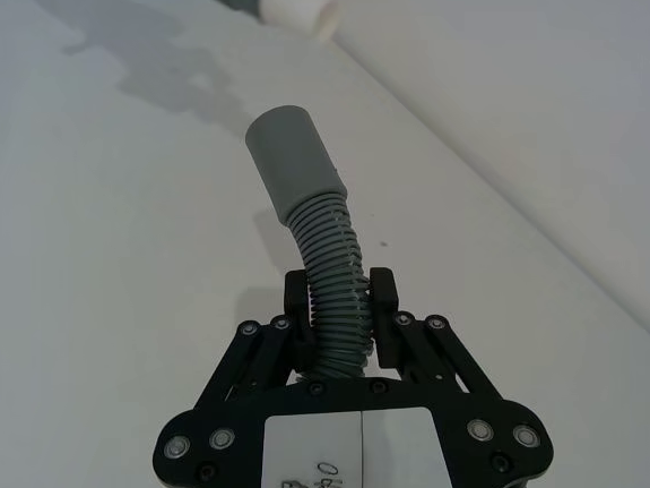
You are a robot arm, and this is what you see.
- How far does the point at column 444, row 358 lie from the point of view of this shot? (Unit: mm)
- 141 millimeters
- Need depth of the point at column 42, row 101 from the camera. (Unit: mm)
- 296 millimeters
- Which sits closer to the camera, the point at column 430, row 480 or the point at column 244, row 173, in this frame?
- The point at column 430, row 480
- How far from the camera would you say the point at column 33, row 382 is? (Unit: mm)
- 195 millimeters
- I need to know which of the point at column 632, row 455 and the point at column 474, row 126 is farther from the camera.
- The point at column 474, row 126
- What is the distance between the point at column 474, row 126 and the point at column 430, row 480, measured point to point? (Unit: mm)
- 346 millimeters
